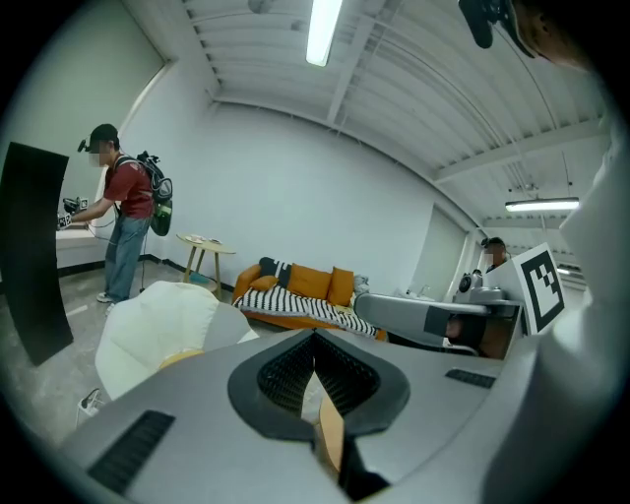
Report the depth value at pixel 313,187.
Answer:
6.2 feet
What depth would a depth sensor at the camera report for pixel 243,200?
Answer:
5.9 feet
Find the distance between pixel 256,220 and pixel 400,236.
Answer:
6.9 feet
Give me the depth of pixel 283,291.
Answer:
5.4 feet
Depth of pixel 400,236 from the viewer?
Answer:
6.8 feet
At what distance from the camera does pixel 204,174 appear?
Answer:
5.6 feet
